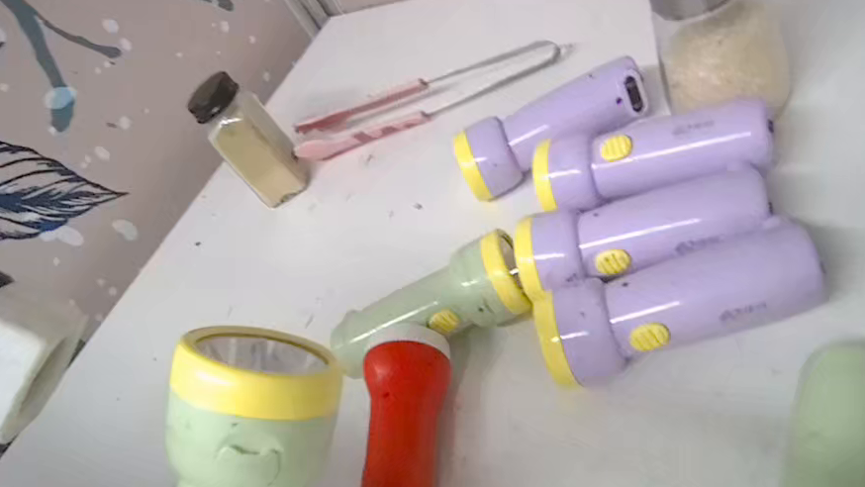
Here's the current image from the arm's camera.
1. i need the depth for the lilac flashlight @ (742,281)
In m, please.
0.283
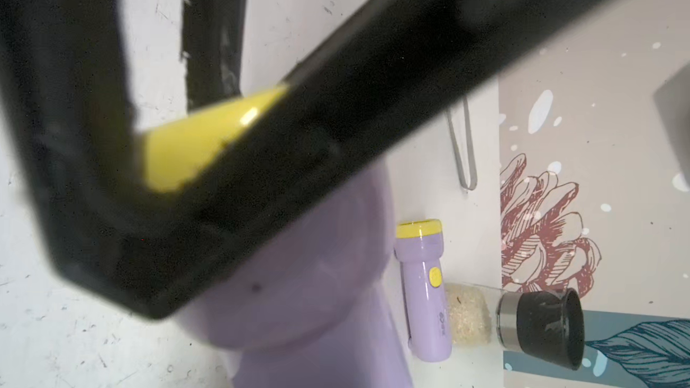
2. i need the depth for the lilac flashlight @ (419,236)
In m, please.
0.312
